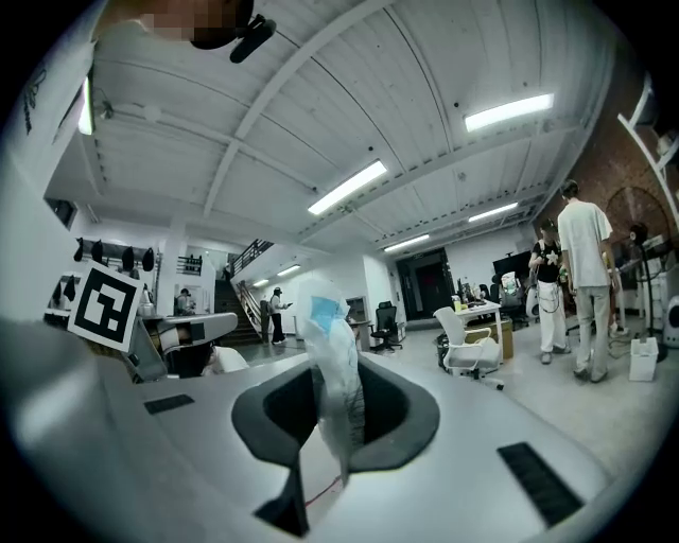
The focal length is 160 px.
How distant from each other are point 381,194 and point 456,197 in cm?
183.6

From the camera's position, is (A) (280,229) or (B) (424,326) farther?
(B) (424,326)

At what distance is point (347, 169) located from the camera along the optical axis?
77.76 inches

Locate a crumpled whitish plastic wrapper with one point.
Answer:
(334, 366)

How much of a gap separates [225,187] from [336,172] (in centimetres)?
163.0

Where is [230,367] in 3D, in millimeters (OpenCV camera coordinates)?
(-1177, 1039, 1352)

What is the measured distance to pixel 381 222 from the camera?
3.50 m

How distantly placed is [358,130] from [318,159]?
1.952 ft

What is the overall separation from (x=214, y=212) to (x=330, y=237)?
2553mm

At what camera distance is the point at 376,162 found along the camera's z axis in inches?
57.66

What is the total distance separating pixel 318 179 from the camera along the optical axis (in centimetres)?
210.6

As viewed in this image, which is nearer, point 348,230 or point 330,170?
point 330,170

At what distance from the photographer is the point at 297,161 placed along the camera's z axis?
174.5 cm

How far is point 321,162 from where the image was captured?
181.8cm

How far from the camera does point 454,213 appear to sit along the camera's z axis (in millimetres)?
3289

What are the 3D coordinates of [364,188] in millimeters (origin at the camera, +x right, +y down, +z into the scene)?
(382, -1328, 2380)

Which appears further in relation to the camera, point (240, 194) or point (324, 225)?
point (324, 225)

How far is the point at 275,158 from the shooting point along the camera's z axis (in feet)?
4.81
